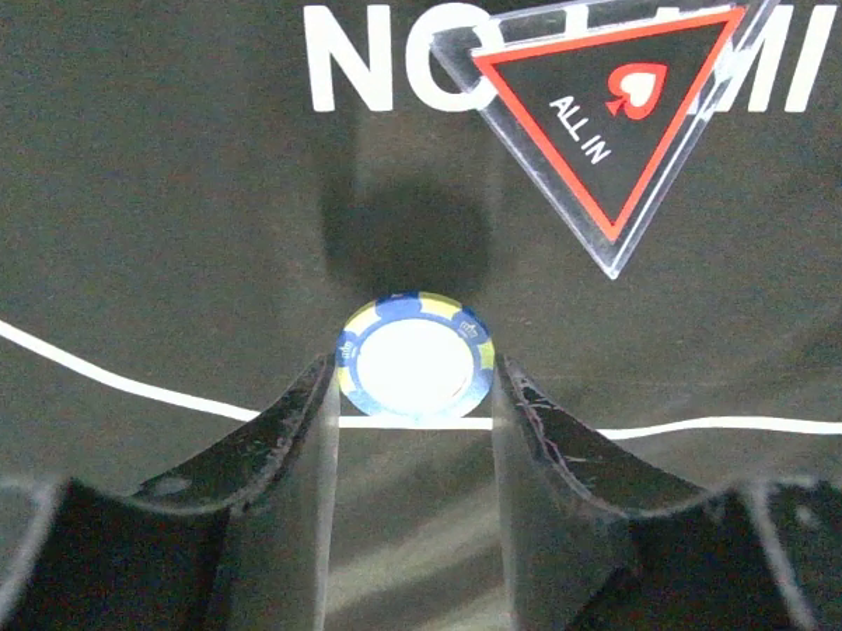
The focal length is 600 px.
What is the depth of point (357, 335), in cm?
14.1
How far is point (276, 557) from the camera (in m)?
0.066
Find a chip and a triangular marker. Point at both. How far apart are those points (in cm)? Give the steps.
Chip: at (415, 354), depth ~ 14.3 cm
Triangular marker: at (597, 125), depth ~ 12.8 cm
Gap in the image plane ~ 6.4 cm
Depth gap = 14.3 - 12.8 = 1.5 cm
Total distance = sqrt(gap in the image plane**2 + depth gap**2) = sqrt(6.4**2 + 1.5**2) = 6.6 cm
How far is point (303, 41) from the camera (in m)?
0.129
